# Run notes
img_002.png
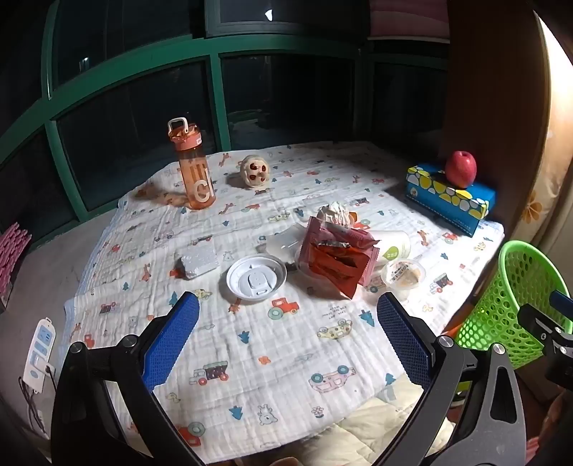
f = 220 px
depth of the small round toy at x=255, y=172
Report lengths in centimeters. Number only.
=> 56.7
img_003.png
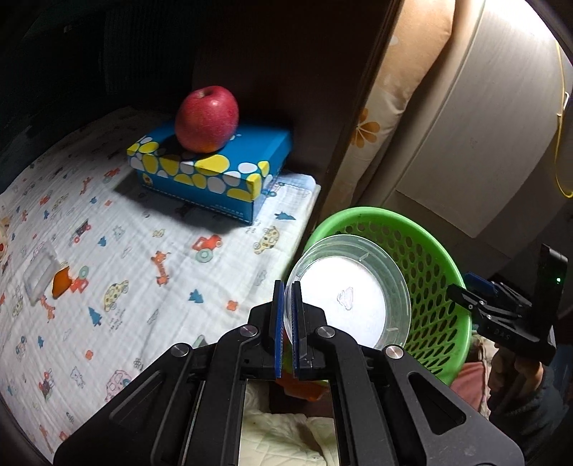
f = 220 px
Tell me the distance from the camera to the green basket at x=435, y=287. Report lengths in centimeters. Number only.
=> 29.6
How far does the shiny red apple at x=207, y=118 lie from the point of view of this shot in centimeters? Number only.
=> 21.7
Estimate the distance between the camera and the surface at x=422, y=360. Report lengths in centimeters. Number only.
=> 24.1
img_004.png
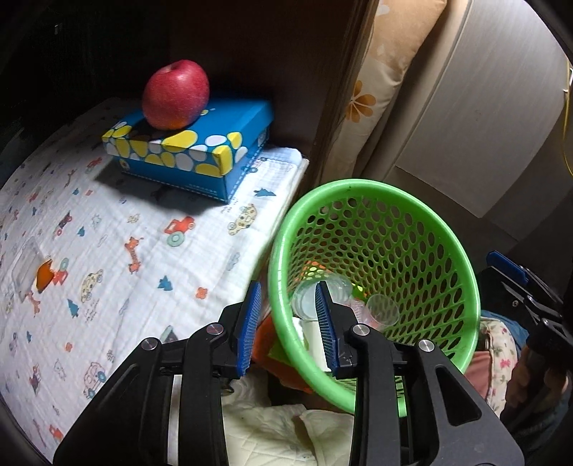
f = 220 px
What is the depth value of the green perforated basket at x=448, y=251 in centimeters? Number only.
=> 24.8
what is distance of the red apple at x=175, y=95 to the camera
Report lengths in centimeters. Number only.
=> 18.0
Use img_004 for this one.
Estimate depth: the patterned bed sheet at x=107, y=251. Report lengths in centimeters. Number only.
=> 21.2
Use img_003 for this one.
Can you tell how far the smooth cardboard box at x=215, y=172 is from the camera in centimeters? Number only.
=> 24.2
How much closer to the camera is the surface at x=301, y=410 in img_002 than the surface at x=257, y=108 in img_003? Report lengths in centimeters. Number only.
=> 14.3
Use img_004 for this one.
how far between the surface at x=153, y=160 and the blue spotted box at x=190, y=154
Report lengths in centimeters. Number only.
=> 6.5
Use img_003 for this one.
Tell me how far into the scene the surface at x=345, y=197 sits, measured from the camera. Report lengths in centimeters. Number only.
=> 79.7
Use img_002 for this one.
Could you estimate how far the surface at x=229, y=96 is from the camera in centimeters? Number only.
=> 61.9
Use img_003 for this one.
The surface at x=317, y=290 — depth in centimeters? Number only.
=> 14.2
